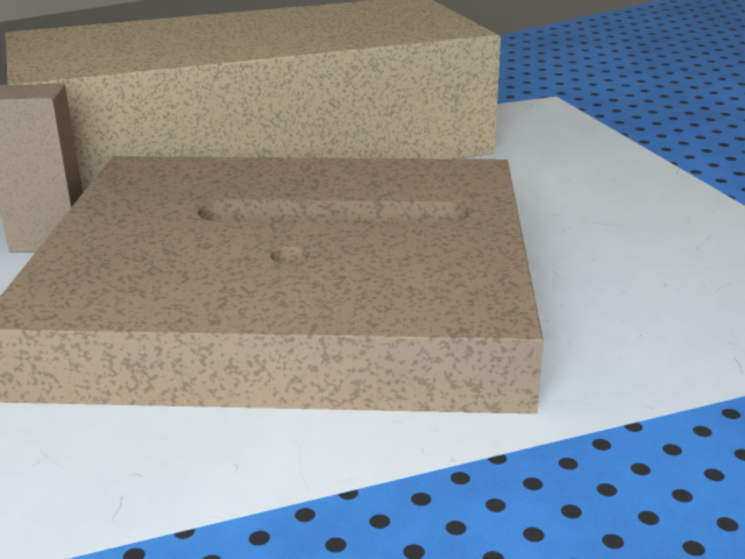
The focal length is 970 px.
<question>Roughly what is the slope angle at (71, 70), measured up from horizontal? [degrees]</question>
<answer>0°</answer>
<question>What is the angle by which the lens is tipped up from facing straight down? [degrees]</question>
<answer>62°</answer>
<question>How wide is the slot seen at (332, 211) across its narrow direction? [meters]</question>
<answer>0.023 m</answer>
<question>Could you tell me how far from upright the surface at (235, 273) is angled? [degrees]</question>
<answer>90°</answer>
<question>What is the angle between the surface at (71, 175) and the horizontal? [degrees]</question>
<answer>89°</answer>
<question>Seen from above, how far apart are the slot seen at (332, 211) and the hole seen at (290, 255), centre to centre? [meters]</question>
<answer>0.043 m</answer>
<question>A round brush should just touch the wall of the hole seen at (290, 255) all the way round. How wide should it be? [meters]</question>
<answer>0.015 m</answer>
